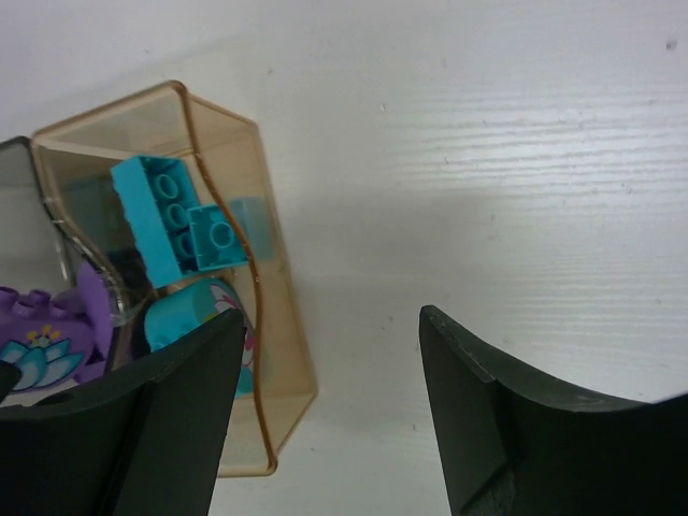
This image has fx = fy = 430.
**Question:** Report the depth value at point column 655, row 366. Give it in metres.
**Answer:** Approximately 0.186 metres.

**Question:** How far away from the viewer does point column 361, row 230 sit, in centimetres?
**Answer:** Approximately 21.3 centimetres.

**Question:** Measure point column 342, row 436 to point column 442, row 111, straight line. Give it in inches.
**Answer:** Approximately 6.9 inches.

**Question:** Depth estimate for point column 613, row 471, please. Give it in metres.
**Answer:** Approximately 0.047 metres.

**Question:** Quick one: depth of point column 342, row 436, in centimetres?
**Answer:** Approximately 23.2 centimetres.

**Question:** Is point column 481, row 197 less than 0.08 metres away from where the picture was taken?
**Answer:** No.

